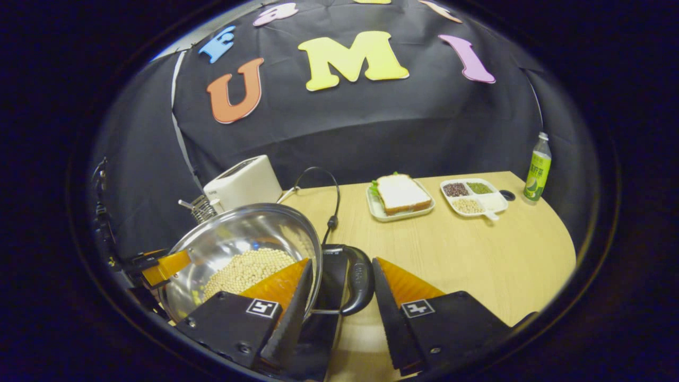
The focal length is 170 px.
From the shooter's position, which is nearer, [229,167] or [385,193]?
[385,193]

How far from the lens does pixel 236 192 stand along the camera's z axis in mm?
341

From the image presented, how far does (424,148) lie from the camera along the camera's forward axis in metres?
0.553

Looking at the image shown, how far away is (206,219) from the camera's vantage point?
42.8cm

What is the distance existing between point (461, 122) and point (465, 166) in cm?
20.2

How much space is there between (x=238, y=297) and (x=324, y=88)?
661 mm

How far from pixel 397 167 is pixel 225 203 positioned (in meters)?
0.572

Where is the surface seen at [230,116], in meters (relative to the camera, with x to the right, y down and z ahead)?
(-0.460, -0.368, 0.528)

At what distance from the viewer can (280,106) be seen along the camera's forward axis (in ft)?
1.773

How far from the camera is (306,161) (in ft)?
2.122

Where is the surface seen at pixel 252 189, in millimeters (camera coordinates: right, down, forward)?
(-229, -17, 398)

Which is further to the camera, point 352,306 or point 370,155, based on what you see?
point 370,155

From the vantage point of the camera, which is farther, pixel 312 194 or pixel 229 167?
pixel 229 167

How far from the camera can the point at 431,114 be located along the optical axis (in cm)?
48.2

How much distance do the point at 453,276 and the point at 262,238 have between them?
31.1 cm

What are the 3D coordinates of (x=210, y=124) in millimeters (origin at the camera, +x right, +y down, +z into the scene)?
(-567, -348, 517)

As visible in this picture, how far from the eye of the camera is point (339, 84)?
19.16 inches

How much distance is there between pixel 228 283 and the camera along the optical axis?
6.91 inches

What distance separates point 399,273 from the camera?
0.109 m

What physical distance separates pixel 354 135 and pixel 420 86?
332mm

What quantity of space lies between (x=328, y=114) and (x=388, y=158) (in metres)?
0.285

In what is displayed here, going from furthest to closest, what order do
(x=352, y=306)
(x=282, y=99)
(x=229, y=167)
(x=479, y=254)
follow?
(x=229, y=167) → (x=282, y=99) → (x=479, y=254) → (x=352, y=306)

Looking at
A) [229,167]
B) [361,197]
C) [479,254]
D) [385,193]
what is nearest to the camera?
[479,254]
